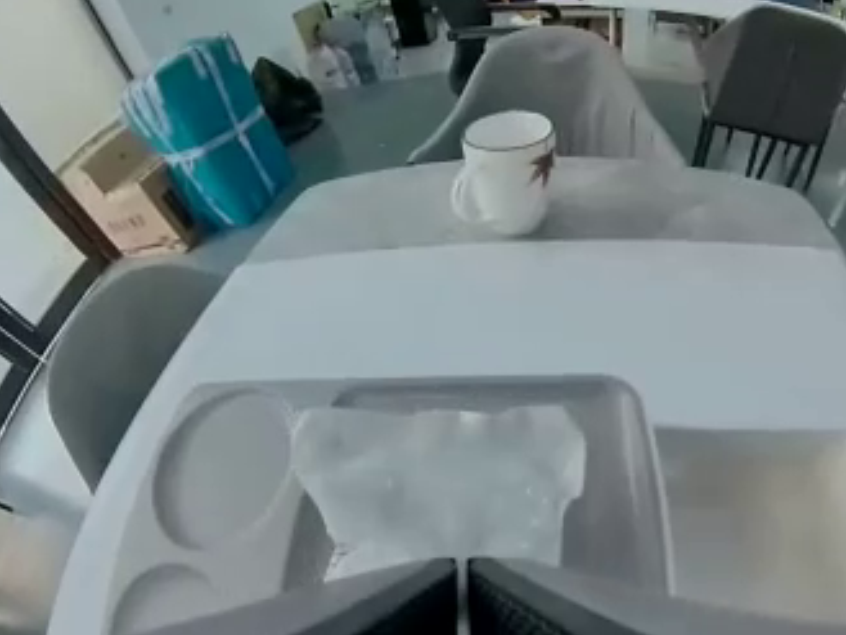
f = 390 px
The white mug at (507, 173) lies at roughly 27.4 cm from the camera.
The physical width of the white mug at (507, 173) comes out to 6.8 cm.
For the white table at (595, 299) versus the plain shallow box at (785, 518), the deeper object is the white table.
